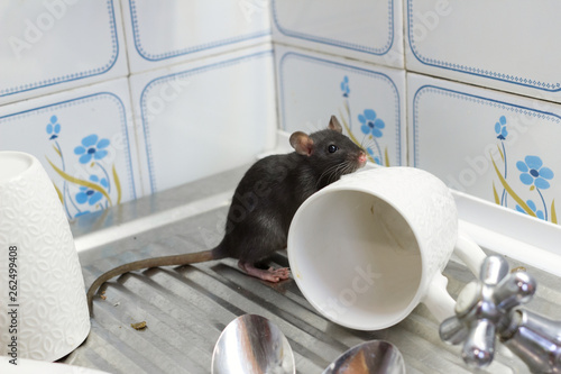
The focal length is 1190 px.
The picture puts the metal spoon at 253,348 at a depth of 656 mm.
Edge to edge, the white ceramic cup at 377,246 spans 88 mm.
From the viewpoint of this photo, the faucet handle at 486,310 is 560 mm away.
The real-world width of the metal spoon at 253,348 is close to 42 mm.
